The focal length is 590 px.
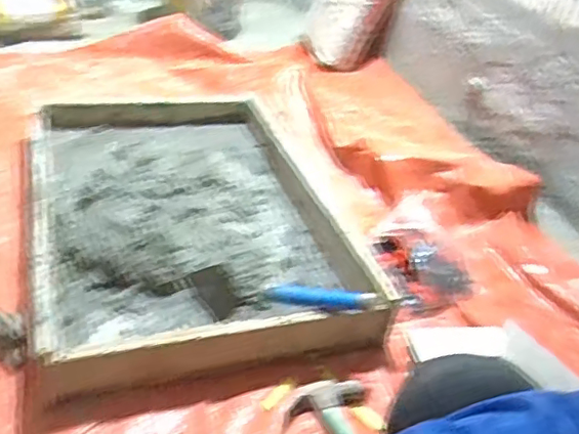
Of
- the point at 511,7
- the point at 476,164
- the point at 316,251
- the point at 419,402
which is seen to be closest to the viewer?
the point at 419,402

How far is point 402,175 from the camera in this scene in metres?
1.273

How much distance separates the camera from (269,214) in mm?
1164

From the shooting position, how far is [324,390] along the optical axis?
0.837 metres

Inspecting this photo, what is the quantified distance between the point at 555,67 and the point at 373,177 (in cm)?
45.8

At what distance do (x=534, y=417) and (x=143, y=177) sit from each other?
0.972 m

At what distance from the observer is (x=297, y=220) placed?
116.2 cm

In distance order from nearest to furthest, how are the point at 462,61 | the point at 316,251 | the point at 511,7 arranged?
the point at 316,251 < the point at 511,7 < the point at 462,61

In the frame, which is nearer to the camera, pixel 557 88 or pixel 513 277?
pixel 513 277

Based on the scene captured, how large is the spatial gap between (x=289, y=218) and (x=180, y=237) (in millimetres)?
242

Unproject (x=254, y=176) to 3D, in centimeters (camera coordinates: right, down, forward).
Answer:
(-7.6, -8.8, 127.5)

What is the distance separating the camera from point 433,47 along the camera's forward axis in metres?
1.664

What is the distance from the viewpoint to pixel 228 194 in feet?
3.937

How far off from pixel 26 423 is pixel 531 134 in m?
1.192

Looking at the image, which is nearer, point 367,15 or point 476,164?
point 476,164

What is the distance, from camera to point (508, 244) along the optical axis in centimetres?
121.5

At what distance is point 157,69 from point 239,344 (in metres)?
0.968

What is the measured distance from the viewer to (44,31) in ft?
5.826

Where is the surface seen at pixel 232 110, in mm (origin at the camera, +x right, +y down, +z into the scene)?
(-138, -257, 1410)

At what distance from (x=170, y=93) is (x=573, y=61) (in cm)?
97.5

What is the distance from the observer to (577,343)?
1012 millimetres

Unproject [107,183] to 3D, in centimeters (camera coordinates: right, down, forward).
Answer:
(-34.3, -6.3, 109.6)
